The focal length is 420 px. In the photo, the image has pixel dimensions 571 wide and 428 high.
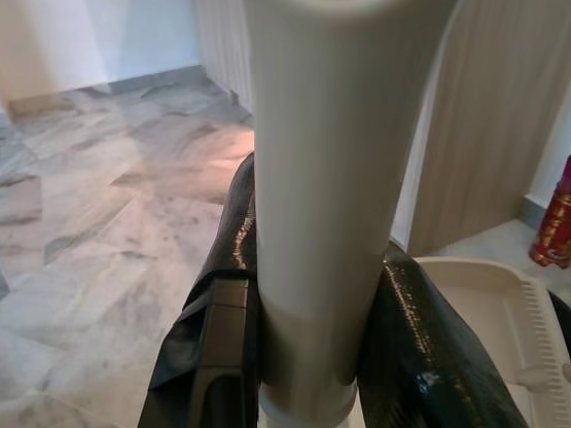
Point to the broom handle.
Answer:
(320, 179)

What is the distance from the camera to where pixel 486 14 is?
34.01 inches

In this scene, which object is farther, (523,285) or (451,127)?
(451,127)

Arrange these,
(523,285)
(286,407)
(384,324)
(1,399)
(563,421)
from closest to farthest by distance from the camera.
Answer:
1. (384,324)
2. (286,407)
3. (563,421)
4. (523,285)
5. (1,399)

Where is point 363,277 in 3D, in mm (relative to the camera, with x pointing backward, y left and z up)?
(-63, -12, -9)

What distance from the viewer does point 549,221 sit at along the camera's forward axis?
3.586ft

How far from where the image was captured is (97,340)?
1.01 meters

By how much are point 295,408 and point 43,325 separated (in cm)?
117.7

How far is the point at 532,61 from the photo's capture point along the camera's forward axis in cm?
98.3

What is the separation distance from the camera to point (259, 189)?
6.1 centimetres

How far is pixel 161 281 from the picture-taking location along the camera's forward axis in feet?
3.83

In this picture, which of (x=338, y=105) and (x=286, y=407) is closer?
(x=338, y=105)

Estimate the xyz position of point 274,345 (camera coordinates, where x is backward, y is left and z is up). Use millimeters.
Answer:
(-75, 2, -24)

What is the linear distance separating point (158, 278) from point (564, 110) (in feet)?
3.87

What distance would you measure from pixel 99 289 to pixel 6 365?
27.5 centimetres

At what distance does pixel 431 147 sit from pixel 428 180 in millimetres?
93

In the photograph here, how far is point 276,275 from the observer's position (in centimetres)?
6.5

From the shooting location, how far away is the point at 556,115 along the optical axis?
3.727ft
